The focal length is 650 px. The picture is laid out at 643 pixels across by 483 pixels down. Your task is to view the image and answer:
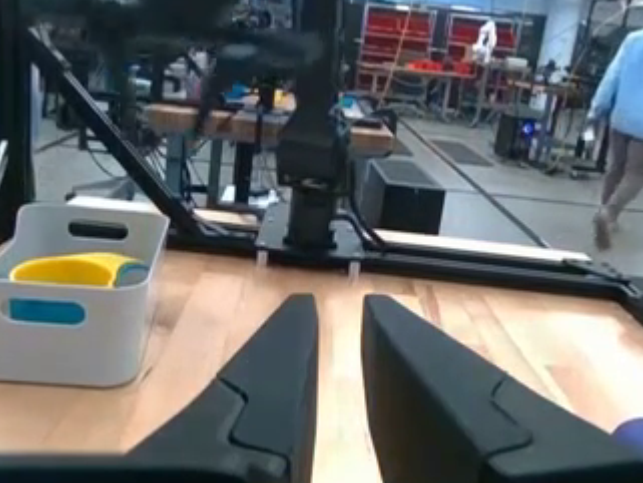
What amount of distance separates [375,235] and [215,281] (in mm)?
222

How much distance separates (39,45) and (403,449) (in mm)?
708

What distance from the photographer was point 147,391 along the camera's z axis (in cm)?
45.0

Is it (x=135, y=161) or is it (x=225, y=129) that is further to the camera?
(x=225, y=129)

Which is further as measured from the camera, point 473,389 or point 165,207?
point 165,207

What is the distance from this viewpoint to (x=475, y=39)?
15.988 ft

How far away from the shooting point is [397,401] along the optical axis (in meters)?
0.09

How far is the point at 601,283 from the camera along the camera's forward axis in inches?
29.85

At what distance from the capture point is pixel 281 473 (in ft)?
0.17

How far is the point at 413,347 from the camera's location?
0.09 m

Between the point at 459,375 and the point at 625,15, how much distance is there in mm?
5514

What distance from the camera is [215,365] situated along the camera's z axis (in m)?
0.50

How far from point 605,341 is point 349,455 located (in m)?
0.35

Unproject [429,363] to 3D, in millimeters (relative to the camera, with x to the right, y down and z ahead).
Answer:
(14, 16, 85)

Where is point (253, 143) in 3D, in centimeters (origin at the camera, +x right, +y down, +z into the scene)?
(-21.8, -31.1, 201.5)

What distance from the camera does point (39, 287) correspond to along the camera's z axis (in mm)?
411

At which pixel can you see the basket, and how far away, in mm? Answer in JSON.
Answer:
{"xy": [61, 319], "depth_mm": 424}

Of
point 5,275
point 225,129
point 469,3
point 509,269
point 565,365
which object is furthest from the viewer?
point 469,3
